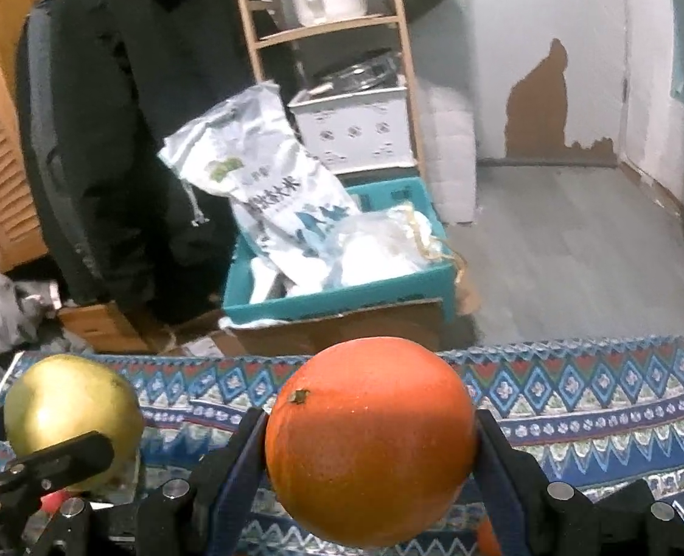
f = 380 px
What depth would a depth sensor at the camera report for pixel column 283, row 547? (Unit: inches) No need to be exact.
It's 10 in away.
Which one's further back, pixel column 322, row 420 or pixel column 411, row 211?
Pixel column 411, row 211 is deeper.
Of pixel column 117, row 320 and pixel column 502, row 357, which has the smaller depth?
Pixel column 502, row 357 sits closer.
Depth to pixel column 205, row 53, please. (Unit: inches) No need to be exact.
Roughly 24 in from the viewpoint.
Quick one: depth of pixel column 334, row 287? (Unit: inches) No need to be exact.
22 in from the camera.
